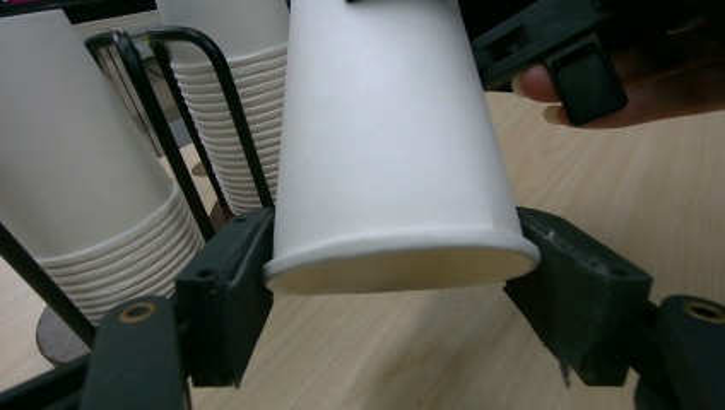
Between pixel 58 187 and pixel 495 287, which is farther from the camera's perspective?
pixel 495 287

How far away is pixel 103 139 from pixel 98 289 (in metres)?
0.068

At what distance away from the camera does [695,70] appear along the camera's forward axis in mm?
131

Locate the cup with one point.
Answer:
(389, 144)

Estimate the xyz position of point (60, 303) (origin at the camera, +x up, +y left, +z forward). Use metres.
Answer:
(-0.039, 0.122, 0.148)

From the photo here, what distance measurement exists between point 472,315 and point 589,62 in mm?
113

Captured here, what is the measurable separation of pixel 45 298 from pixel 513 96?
0.418 metres

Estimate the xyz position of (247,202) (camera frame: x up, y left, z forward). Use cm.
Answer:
(0.2, 7.2, 23.0)

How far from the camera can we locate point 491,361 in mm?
152

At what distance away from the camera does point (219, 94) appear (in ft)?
0.629

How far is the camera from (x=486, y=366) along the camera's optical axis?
0.150 meters

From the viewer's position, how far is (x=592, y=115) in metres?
0.124

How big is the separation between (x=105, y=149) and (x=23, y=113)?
2.8 cm

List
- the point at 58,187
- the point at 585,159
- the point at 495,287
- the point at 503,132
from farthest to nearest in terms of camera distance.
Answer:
the point at 503,132
the point at 585,159
the point at 495,287
the point at 58,187

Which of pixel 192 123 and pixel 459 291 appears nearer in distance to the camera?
pixel 459 291

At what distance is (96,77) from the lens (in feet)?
0.509

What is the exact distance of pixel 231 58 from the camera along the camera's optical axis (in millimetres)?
183

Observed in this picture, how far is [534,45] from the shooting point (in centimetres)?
12.6
